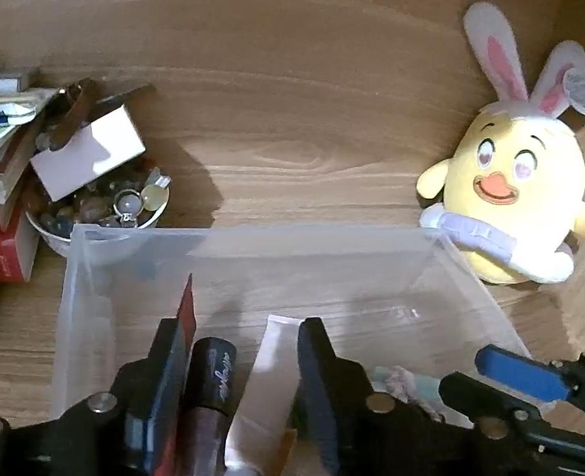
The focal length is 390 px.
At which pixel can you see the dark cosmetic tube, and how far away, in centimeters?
(210, 410), 18.5 centimeters

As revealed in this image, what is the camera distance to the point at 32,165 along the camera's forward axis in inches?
8.45

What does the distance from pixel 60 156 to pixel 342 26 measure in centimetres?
24.3

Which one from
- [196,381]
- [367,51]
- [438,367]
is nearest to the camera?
[196,381]

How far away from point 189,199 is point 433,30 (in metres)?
0.29

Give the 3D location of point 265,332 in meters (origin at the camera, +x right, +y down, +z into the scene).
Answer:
(-0.018, 0.064, 0.257)

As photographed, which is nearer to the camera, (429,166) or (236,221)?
(236,221)

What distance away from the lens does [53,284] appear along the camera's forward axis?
24.4cm

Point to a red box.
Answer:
(174, 392)

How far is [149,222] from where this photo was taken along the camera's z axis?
0.25 metres

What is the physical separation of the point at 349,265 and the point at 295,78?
16.2 centimetres

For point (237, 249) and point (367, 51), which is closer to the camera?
point (237, 249)

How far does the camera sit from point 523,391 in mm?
172

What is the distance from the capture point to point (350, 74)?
0.32 metres

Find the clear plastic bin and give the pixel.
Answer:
[455,262]

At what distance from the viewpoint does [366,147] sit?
1.245ft

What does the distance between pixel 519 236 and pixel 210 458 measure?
0.990ft

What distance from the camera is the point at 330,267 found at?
10.70 inches

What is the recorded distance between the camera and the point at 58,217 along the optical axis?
8.71 inches

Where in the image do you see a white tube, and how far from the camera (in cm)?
(257, 422), 19.3 cm

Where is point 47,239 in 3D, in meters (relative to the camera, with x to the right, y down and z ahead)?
(-0.163, 0.001, 0.221)
